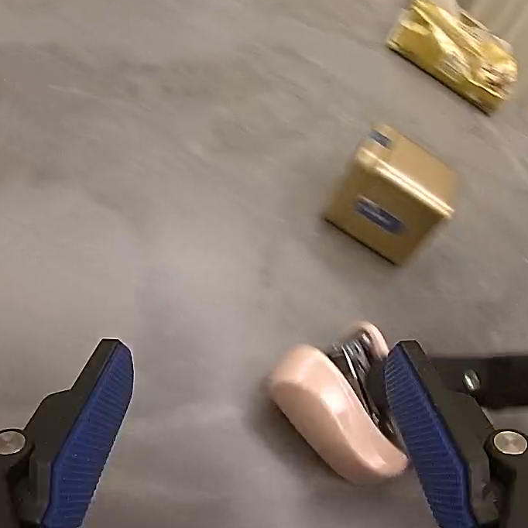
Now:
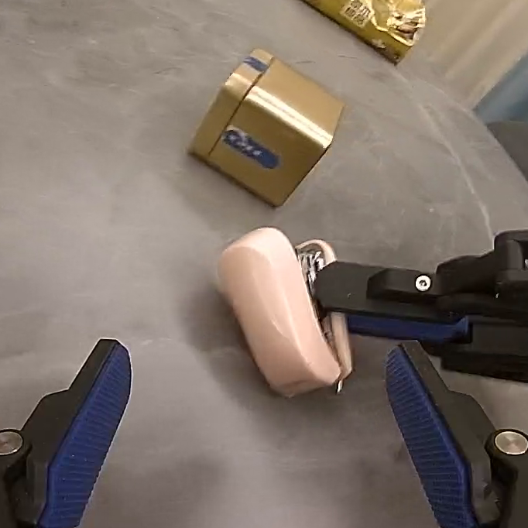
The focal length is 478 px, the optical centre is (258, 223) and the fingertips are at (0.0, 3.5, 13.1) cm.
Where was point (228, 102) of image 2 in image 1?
[360, 175]
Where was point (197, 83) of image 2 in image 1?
[322, 150]
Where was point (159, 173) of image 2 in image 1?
[299, 238]
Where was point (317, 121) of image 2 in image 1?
[437, 193]
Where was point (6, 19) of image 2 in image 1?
[140, 86]
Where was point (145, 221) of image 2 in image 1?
[291, 283]
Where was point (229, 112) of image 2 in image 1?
[360, 184]
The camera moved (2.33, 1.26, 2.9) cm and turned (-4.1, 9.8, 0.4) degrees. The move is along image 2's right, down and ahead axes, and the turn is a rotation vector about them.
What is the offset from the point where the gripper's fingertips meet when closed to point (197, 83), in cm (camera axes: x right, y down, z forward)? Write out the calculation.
In image 1: (322, 150)
Lens distortion: too large to triangulate
Depth by eye ≈ 26.2 cm
Right of the camera ≈ -3.4 cm
Down from the camera ≈ -8.0 cm
From the fingertips = (right, down, depth) - fingertips = (-3.4, -8.0, 26.2) - (0.0, 3.5, 13.1) = (-3.4, -11.5, 13.1) cm
Between the fingers? no
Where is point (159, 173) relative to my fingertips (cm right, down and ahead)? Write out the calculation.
In image 1: (299, 238)
Lens distortion: small
Corrected for the turn = (299, 238) rotated by (4.1, -9.8, -0.4) degrees = (217, 204)
Disparity in x = 217 - 159 = 58 px
Pixels from centre = 217 - 258 = -41 px
Depth = (focal length × move right - pixels from centre × move ahead) / disparity = (478 × 2.33 - (-41) × 2.9) / 58 = (1113.74 - (-118.9)) / 58 = 1232.64 / 58 = 21.3 cm
Right of the camera = (x - centre x) × depth / focal length = (159 - 258) × 21.3 / 478 = -4.4 cm
Down from the camera = (y - centre y) × depth / focal length = (173 - 223) × 21.3 / 478 = -2.2 cm
From the fingertips = (right, down, depth) - fingertips = (-4.4, -2.2, 21.3) - (0.0, 3.5, 13.1) = (-4.4, -5.7, 8.2) cm
Between the fingers? no
